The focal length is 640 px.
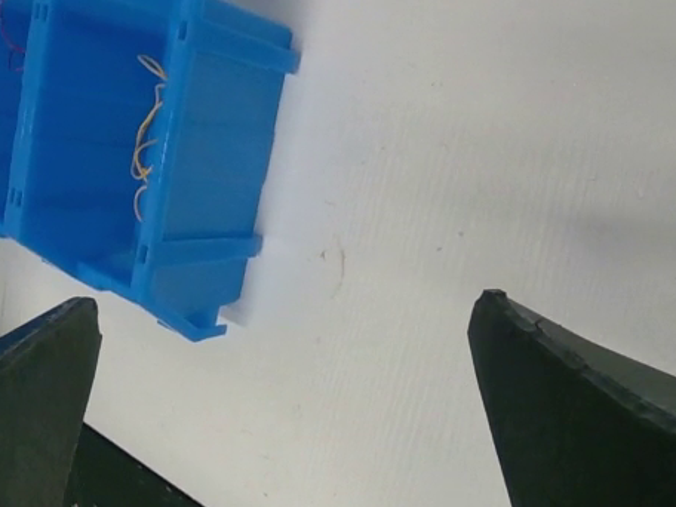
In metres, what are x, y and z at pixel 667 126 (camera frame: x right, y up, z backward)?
(0.166, 0.065, -0.333)

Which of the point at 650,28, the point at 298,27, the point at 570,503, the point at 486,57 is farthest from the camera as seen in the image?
the point at 298,27

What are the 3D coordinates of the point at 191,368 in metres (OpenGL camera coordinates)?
(-0.121, -0.094, -0.523)

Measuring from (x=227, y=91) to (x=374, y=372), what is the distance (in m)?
0.21

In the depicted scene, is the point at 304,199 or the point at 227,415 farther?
the point at 227,415

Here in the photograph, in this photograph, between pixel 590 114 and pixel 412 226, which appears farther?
pixel 412 226

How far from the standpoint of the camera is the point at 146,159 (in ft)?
1.73

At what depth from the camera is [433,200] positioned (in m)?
0.40

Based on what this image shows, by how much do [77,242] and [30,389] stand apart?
0.42 meters

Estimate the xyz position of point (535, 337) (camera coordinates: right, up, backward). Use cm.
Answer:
(3.4, -1.4, -11.4)

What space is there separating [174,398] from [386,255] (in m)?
0.24

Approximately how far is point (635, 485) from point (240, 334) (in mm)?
426

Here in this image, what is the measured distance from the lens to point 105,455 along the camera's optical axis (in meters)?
0.59

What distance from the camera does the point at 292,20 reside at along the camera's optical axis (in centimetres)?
45.0

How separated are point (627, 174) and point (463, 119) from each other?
0.317ft

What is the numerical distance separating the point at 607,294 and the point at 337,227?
17.3 centimetres

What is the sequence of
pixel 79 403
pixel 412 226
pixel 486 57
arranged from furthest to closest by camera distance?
pixel 412 226
pixel 486 57
pixel 79 403

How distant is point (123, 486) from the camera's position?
577mm

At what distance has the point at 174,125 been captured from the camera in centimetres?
36.6

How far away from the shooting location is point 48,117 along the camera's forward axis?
17.57 inches

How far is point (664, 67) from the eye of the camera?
0.33 m

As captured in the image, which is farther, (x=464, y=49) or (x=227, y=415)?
(x=227, y=415)

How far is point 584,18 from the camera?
35.0 cm
